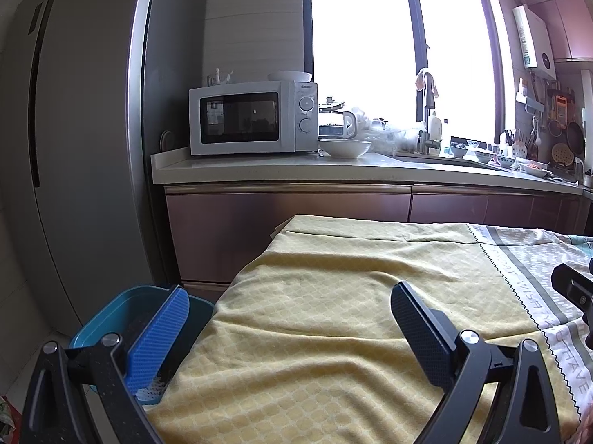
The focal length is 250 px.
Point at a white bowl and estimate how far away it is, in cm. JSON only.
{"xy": [342, 148], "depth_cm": 78.0}
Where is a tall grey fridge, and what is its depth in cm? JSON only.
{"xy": [101, 65], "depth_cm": 44.8}
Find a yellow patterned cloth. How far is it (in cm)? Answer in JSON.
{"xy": [303, 380], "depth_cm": 16.4}
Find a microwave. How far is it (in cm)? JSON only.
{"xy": [258, 117], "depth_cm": 78.8}
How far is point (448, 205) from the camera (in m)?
0.682
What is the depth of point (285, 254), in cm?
34.0
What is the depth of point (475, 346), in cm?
5.5
